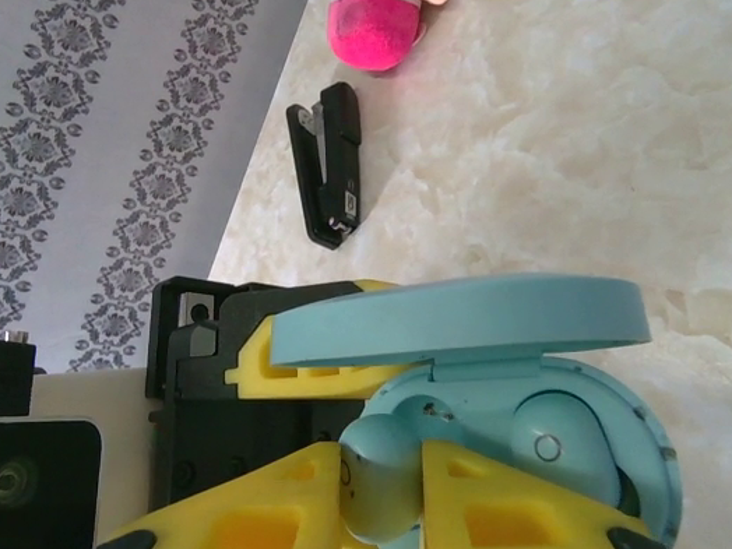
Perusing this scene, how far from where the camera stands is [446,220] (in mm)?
402

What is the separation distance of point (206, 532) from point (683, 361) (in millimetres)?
267

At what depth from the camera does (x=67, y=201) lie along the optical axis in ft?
1.97

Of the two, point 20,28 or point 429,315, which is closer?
point 429,315

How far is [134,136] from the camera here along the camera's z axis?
62.0 centimetres

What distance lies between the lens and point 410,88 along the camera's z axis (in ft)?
1.52

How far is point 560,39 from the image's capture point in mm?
358

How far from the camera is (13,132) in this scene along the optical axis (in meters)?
0.55

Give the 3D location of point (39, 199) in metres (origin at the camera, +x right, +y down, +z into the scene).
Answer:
(-0.346, -0.080, 0.584)

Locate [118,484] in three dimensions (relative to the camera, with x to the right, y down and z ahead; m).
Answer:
(-0.062, 0.053, 0.139)

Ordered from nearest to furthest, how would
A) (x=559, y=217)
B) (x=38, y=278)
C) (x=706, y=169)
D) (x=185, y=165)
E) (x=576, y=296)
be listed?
1. (x=576, y=296)
2. (x=706, y=169)
3. (x=559, y=217)
4. (x=38, y=278)
5. (x=185, y=165)

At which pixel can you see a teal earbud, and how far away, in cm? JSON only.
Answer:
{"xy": [379, 491], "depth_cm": 8.6}

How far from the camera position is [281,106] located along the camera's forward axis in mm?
621

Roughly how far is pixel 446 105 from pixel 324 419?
0.32 m

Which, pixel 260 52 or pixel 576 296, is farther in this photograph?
pixel 260 52

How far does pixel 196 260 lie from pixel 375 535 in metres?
0.66

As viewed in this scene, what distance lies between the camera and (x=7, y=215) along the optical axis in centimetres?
57.1

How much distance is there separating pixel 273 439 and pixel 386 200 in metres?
0.32
